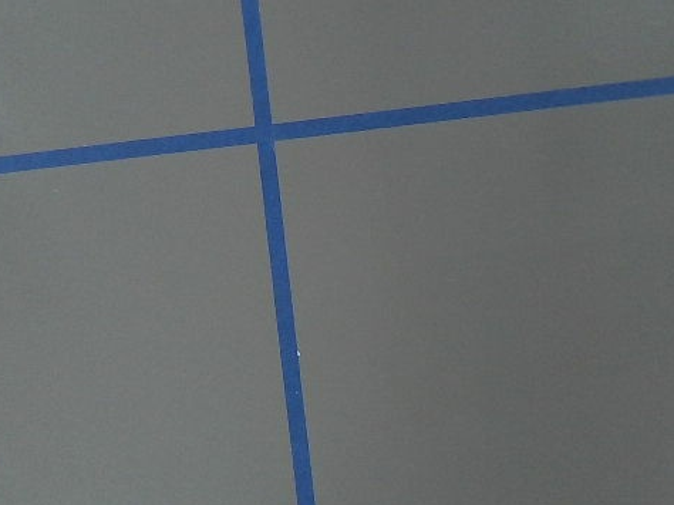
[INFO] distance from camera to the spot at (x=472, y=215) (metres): 0.384
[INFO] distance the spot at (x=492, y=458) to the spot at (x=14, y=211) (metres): 0.315
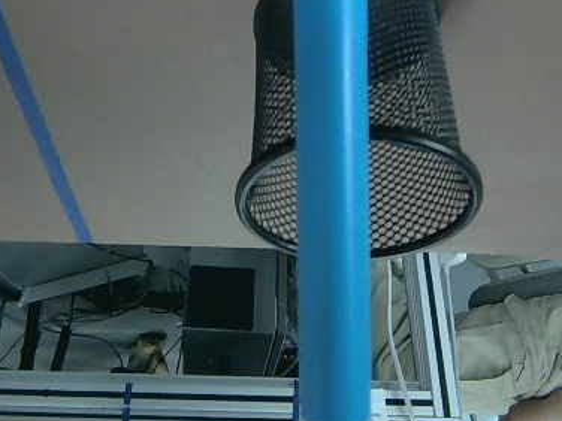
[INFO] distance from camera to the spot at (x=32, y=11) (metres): 0.320
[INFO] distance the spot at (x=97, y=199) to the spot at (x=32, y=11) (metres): 0.171
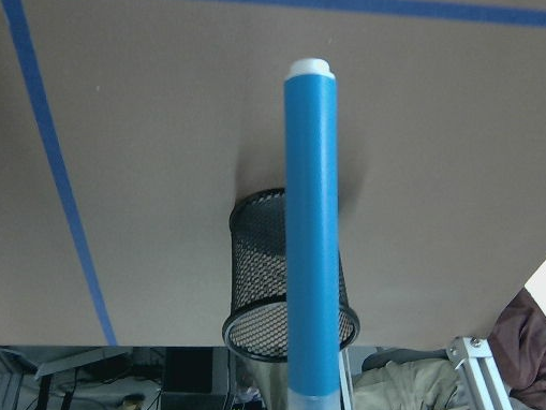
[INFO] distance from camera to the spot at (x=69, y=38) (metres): 0.270
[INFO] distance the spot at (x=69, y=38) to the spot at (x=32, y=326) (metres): 0.348
